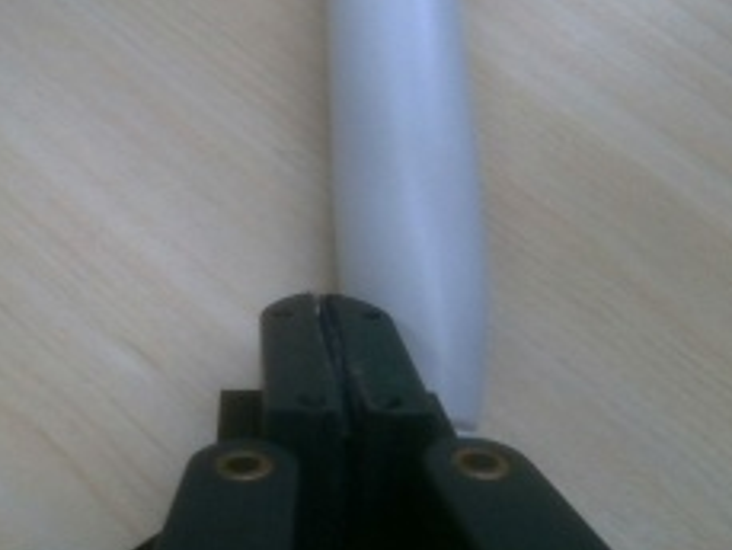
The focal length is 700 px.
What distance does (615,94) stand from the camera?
6.37 inches

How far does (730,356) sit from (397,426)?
0.09 metres

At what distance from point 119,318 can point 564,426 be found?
8.1 cm

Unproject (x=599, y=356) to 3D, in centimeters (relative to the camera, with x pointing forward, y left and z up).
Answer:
(13.6, -4.2, -1.5)

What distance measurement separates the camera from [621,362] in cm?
13.7

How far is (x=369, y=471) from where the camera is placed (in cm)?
7.5

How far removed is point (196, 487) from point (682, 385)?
0.10 meters

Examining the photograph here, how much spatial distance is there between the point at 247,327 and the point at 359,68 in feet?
0.17

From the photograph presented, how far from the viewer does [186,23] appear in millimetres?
146

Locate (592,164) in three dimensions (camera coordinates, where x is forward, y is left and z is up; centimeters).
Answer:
(15.3, -4.6, 2.3)

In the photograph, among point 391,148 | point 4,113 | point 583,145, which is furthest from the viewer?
point 583,145

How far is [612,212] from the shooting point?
149 millimetres

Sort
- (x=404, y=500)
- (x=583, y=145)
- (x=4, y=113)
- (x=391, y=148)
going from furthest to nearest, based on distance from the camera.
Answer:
(x=583, y=145)
(x=4, y=113)
(x=391, y=148)
(x=404, y=500)

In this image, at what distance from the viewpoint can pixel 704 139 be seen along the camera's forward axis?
0.16 meters

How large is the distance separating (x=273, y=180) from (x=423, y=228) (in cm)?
4.4

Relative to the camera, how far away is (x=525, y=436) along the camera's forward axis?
0.417 feet

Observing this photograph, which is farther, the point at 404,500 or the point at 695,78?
the point at 695,78

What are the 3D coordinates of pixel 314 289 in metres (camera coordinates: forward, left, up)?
(0.127, 0.010, -0.003)

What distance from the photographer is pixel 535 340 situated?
134 millimetres

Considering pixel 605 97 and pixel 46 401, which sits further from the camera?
pixel 605 97

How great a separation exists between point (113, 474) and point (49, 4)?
0.10m

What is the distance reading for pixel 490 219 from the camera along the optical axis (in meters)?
0.14
